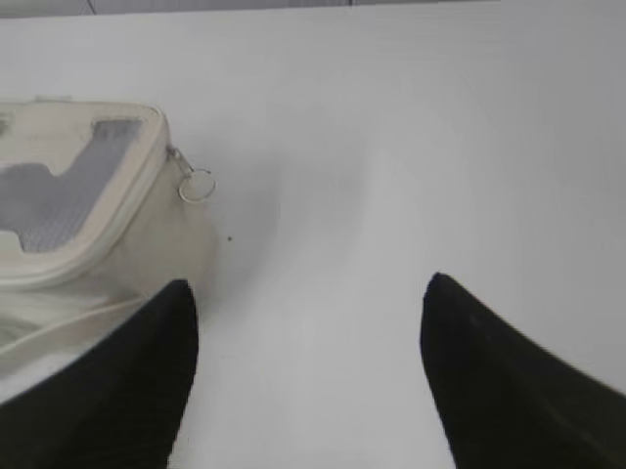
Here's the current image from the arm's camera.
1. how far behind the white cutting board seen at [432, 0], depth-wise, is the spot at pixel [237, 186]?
I can't find the white cutting board in this picture.
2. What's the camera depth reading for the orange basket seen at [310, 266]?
The camera can't see the orange basket from here.
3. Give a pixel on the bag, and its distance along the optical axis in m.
[89, 211], 0.284 m
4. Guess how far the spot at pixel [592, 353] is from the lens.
The camera sees the spot at pixel [592, 353] at a depth of 0.344 m.
